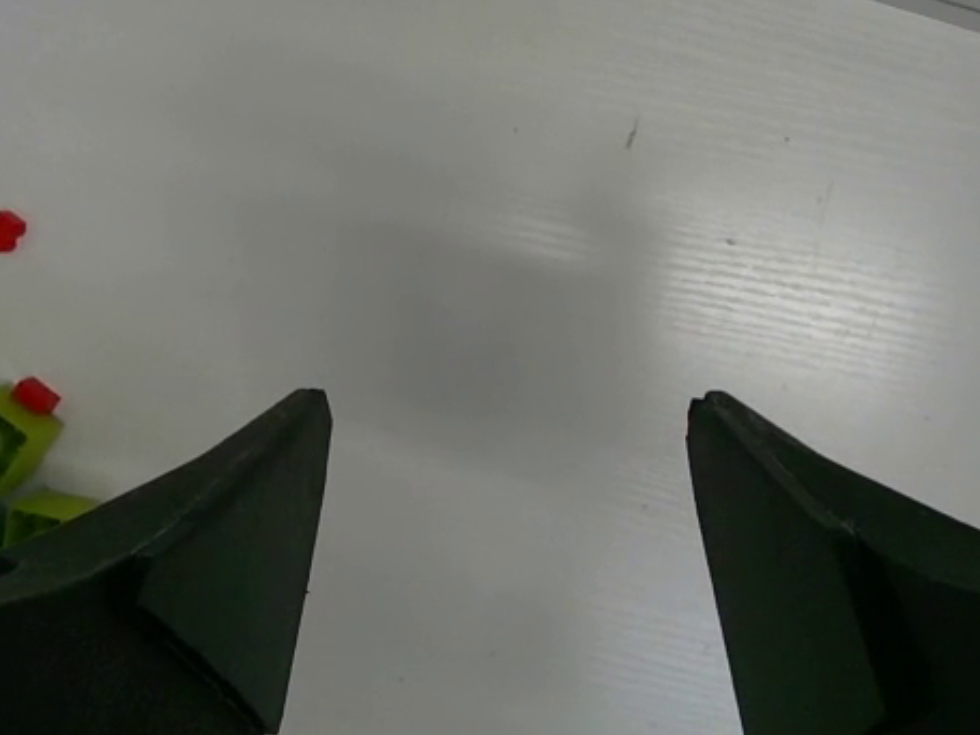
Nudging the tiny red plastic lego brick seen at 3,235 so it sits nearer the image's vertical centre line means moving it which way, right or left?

Right.

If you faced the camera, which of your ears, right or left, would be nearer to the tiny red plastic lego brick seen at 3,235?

Right.

